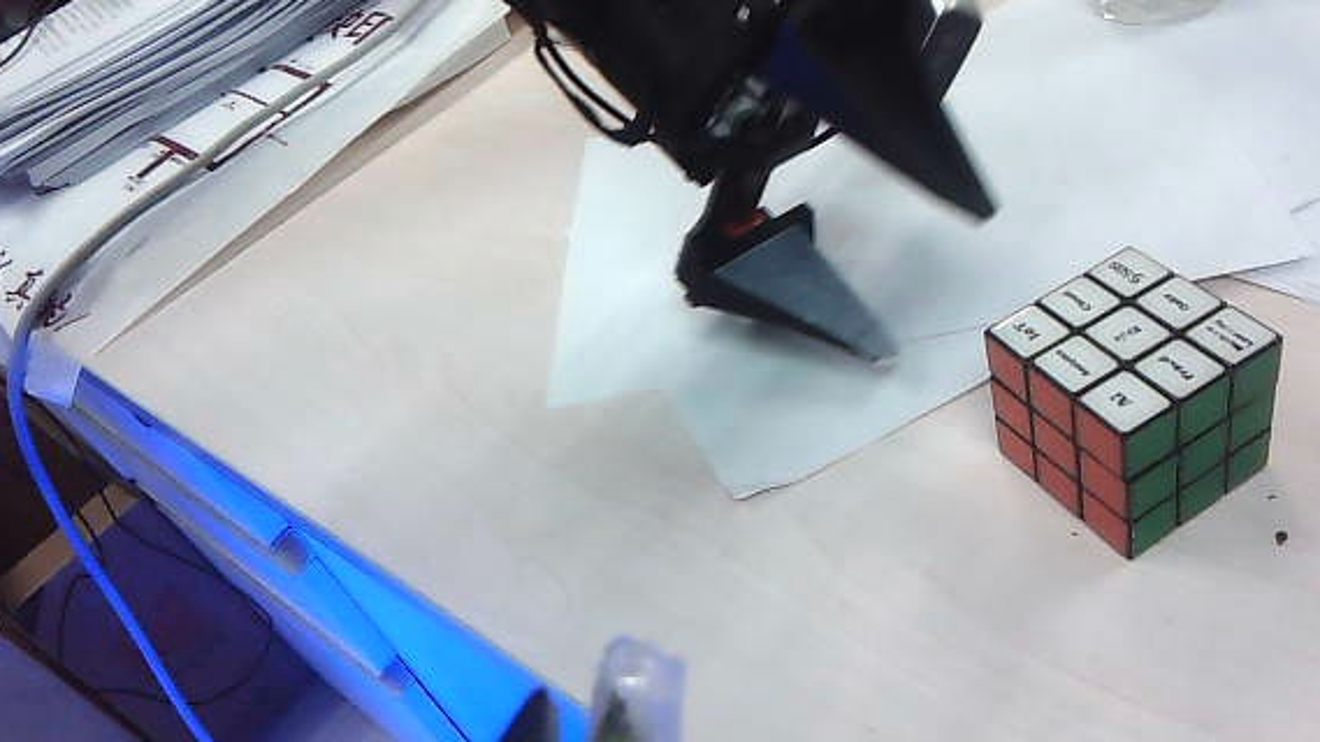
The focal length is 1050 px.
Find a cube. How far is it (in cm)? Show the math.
Position in the image: (1135, 383)
Edges: (1023, 469), (1249, 316)
Size in the image = sqrt((1249 - 1023)^2 + (469 - 316)^2) = 273 px
Physical size ≈ 8.3 cm
Depth = focal length * physical size / size in the image = 1050 * 8.3 / 273 = 31.9 cm
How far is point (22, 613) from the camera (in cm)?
105.6
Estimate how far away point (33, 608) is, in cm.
105.8
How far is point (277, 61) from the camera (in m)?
0.738
